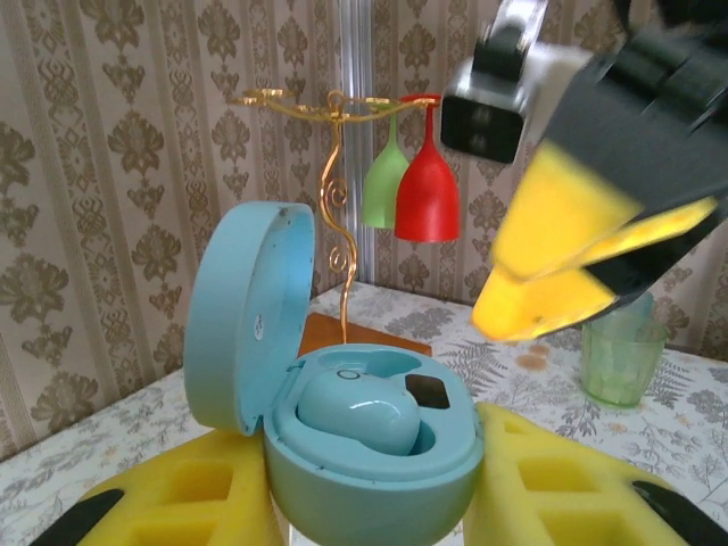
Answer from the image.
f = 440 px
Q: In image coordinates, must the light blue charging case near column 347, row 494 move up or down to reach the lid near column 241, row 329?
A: up
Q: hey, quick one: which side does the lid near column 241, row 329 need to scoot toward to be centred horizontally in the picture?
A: right
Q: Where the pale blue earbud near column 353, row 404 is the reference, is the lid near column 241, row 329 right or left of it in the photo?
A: left
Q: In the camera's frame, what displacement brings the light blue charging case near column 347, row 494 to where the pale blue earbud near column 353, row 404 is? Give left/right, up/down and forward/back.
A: right by 0.0cm; up by 1.0cm; forward by 1.0cm
